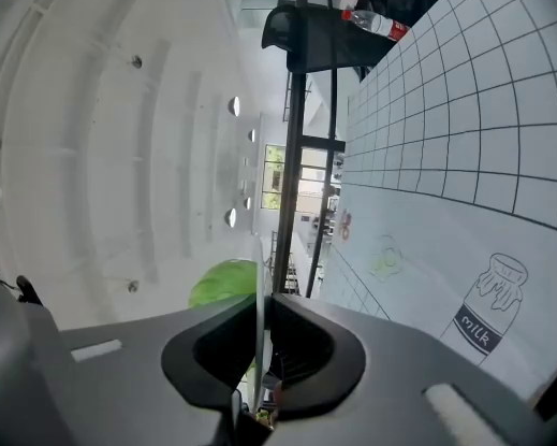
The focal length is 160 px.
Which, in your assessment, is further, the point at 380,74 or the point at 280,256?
the point at 280,256

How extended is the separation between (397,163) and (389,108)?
0.178 m

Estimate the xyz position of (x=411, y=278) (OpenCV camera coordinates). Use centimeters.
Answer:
(28.4, 12.3, 28.9)

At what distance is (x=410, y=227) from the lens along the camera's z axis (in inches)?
12.22

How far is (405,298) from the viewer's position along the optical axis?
11.62 inches

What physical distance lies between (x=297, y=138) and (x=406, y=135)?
1.781 feet

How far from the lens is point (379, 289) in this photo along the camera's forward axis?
15.42 inches

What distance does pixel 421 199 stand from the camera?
0.281 metres

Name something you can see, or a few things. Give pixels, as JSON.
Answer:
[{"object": "cabbage", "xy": [221, 285]}]

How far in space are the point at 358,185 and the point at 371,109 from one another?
0.276 metres

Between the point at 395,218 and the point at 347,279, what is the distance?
0.320 metres

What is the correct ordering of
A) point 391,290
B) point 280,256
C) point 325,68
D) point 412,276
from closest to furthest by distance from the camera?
point 412,276, point 391,290, point 325,68, point 280,256

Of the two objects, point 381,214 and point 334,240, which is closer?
point 381,214

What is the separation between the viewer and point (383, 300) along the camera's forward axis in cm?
36.5

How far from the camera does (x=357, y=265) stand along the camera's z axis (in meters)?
0.526

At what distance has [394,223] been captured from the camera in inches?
14.40

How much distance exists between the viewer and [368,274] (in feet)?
1.491

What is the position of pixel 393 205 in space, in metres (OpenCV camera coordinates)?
(0.297, -0.040, 0.373)
